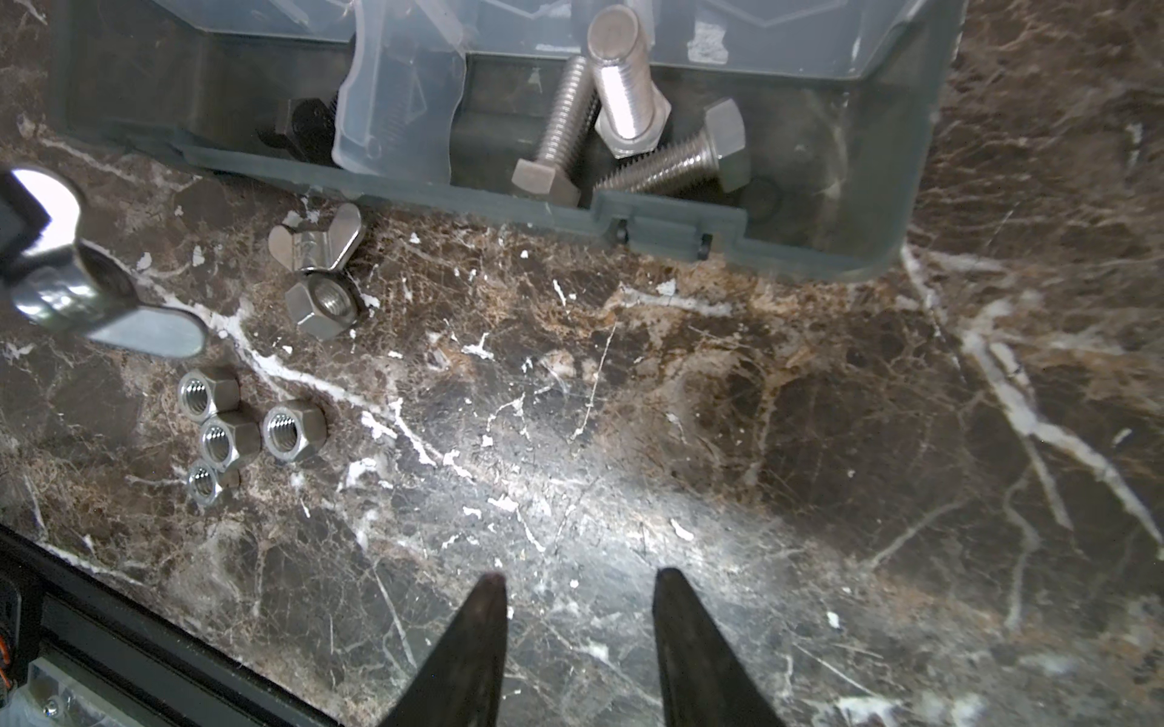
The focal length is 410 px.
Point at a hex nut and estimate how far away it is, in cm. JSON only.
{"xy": [208, 387], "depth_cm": 19.6}
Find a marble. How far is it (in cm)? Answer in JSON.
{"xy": [883, 455], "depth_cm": 13.9}
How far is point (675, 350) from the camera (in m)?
0.154
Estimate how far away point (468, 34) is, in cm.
15.3
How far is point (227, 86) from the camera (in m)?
0.198
